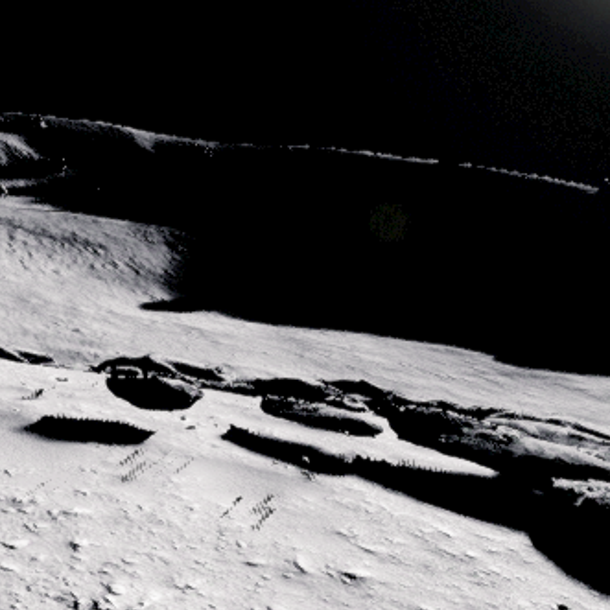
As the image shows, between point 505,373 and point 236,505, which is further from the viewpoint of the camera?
point 505,373

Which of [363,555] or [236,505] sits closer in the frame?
[363,555]

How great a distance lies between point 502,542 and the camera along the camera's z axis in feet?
11.6

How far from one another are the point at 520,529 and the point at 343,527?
145cm

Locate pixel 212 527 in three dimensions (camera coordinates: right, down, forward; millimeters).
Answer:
(-450, 1096, 2817)

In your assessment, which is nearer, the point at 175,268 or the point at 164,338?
the point at 164,338

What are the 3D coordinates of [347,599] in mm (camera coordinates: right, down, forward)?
(171, 1205, 2337)

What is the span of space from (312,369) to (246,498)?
37.3 m

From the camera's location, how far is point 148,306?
61.0 m

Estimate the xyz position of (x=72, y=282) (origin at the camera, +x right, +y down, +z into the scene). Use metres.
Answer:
(-24.32, -2.06, 61.63)

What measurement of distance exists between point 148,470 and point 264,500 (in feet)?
2.41

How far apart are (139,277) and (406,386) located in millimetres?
41776

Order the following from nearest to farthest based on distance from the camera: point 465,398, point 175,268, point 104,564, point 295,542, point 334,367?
point 104,564 → point 295,542 → point 465,398 → point 334,367 → point 175,268

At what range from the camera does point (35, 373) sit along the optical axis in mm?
6340

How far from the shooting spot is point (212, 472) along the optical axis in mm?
3769

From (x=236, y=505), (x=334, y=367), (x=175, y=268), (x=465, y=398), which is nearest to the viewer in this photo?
(x=236, y=505)

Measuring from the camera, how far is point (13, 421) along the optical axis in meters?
4.13

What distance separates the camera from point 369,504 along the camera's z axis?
3.79m

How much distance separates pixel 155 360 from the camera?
9.90 meters

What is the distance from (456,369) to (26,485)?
4827cm

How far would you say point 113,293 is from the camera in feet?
204

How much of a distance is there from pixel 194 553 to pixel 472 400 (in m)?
38.9

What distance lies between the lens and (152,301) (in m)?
63.8
